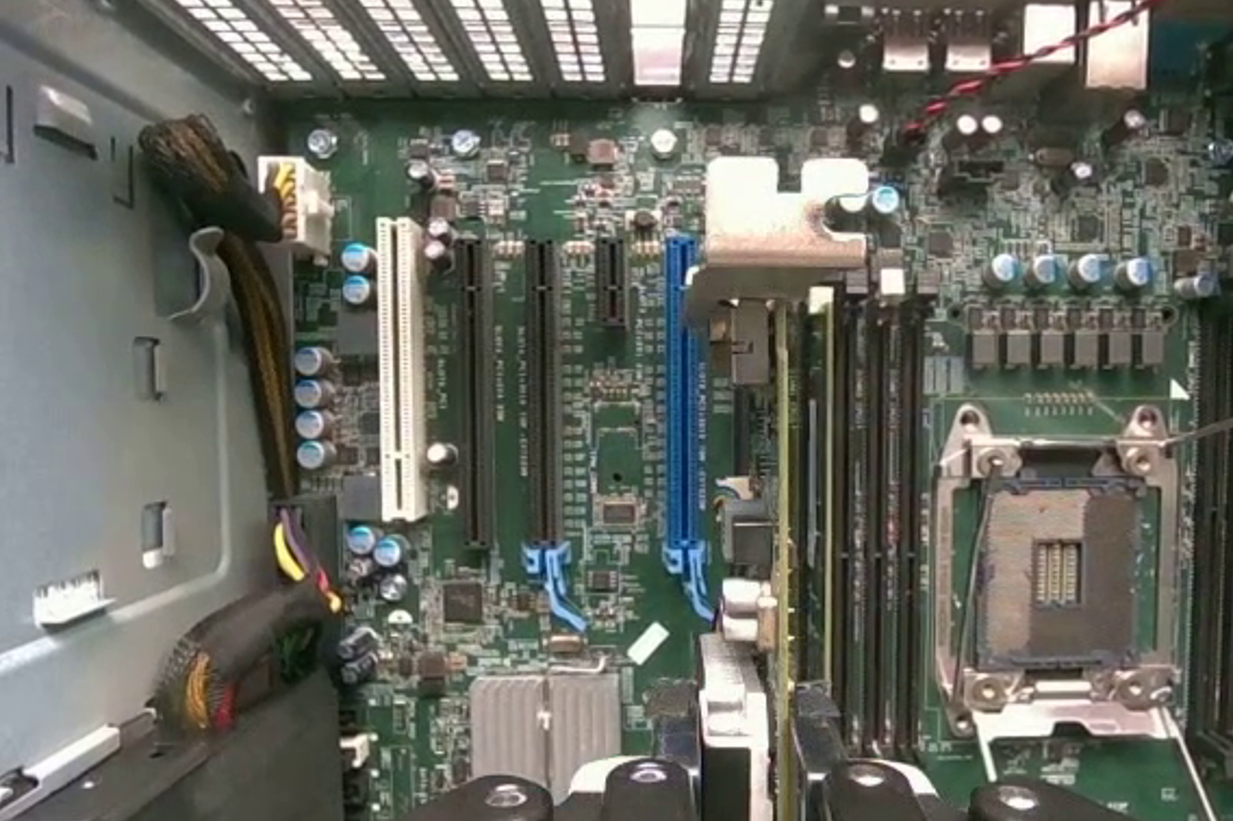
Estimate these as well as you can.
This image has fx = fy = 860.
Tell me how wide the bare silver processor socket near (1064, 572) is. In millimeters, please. Looks like 78 millimeters.
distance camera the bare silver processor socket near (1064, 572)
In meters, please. The depth is 0.263 meters.
